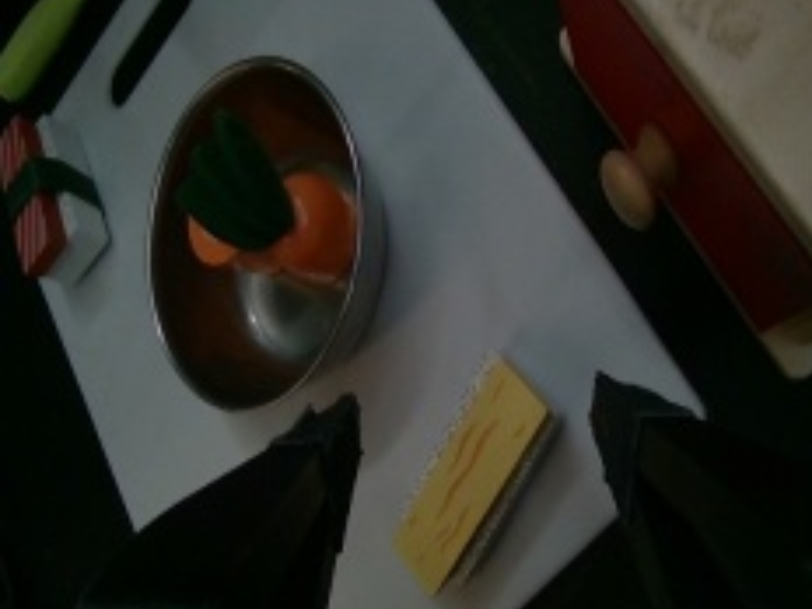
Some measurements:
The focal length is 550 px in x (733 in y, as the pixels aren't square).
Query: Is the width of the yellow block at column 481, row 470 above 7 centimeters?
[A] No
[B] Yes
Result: A
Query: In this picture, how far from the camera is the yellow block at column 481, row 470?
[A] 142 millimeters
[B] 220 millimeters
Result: B
